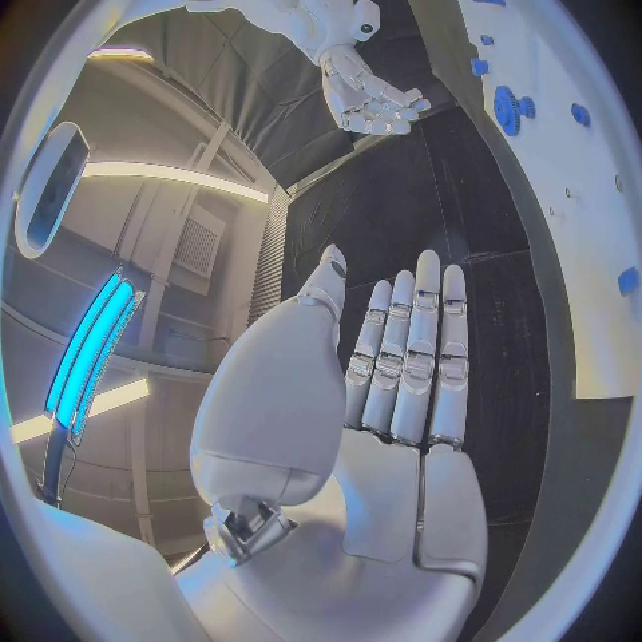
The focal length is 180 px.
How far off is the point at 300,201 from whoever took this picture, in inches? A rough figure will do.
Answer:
Around 53 in
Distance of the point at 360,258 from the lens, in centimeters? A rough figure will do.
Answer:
Around 87 cm
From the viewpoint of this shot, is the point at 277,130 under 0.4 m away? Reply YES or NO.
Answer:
NO
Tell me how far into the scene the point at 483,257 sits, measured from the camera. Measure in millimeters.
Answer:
Around 485 mm
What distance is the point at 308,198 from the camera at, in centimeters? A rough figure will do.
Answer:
Around 129 cm
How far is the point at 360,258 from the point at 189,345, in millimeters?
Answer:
Around 1916 mm
